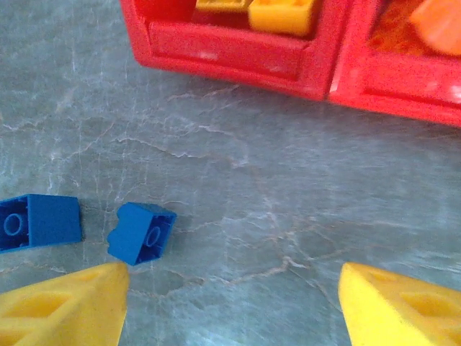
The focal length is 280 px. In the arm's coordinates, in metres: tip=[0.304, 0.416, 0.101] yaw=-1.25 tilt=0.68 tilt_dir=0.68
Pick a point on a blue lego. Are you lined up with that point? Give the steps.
Blue lego: pixel (138, 239)
Going straight down, the gripper lands at: (270, 251)
Offset right in the picture ≈ -0.069 m
Offset up in the picture ≈ 0.007 m
Picture right, in the arm's axes = (cos(yaw), sin(yaw)) = (cos(-1.25), sin(-1.25)) = (0.315, -0.949)
Picture up, in the arm's axes = (-sin(yaw), cos(yaw)) = (0.949, 0.315)
Move = offset right × picture right + offset up × picture up = -0.069 × (0.315, -0.949) + 0.007 × (0.949, 0.315) = (-0.015, 0.068) m
New position = tip + move = (0.304, 0.416) + (-0.015, 0.068) = (0.289, 0.484) m
Distance to move = √((-0.015)² + 0.068²) = 0.070 m
Lined up (within 0.02 m)? 0.070 ≥ 0.02, so no
